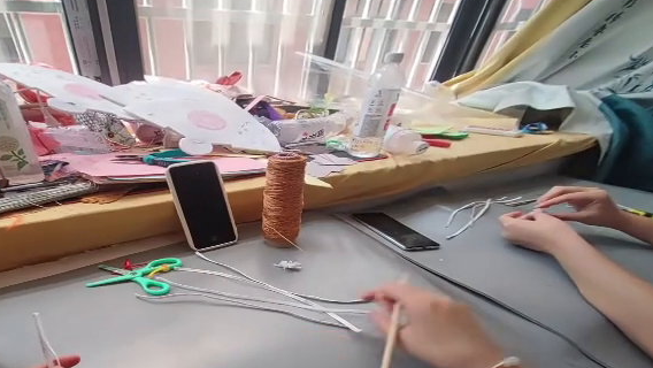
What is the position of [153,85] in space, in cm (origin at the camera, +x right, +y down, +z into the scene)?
(-39.1, -29.5, 86.3)

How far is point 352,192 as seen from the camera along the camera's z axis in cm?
77.9

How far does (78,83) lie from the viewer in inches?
30.09

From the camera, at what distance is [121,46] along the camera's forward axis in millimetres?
1029

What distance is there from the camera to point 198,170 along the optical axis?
559 mm

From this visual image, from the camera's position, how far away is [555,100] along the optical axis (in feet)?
5.354

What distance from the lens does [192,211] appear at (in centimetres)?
54.4

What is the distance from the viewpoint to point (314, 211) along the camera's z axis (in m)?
0.764

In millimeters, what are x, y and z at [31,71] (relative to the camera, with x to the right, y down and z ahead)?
(-595, -315, 725)

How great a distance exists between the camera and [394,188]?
88.0cm

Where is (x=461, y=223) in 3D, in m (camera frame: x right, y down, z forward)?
(0.271, 0.118, 0.870)

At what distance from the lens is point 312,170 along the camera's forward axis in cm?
75.8

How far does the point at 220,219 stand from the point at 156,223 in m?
0.103
